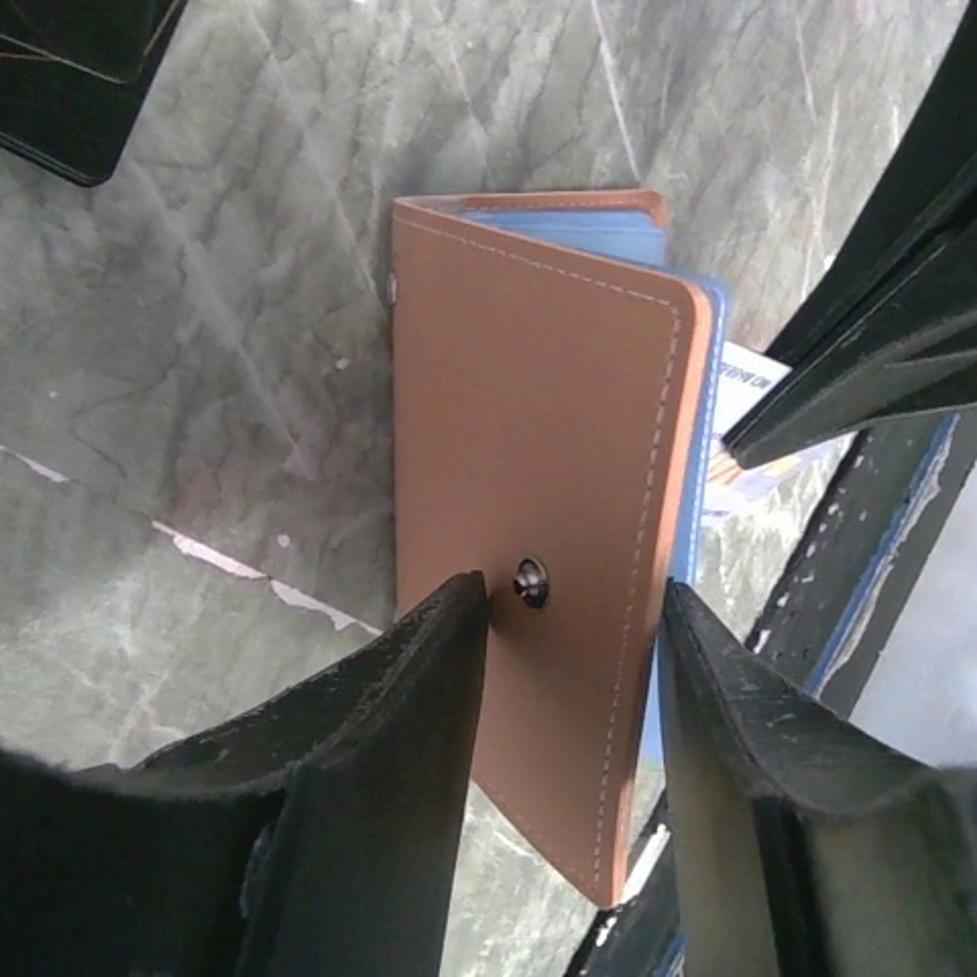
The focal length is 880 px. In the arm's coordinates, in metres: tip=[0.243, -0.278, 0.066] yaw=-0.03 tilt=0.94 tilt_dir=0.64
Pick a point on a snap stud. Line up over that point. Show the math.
Snap stud: at (530, 587)
Where the gripper would land: (550, 587)
Error right in the picture ~ -0.004 m
Error up in the picture ~ 0.002 m
Picture right, in the arm's axes = (cos(yaw), sin(yaw)) = (cos(-0.03), sin(-0.03)) = (1.000, -0.030)
Picture up, in the arm's axes = (-sin(yaw), cos(yaw)) = (0.030, 1.000)
Move = error right * picture right + error up * picture up = -0.004 * (1.000, -0.030) + 0.002 * (0.030, 1.000) = (-0.004, 0.002) m
Target = tip + move = (0.243, -0.278) + (-0.004, 0.002) = (0.239, -0.276) m
Length of the move = sqrt((-0.004)**2 + 0.002**2) = 0.004 m
Lined up before moving (within 0.02 m)? 0.004 < 0.02, so yes
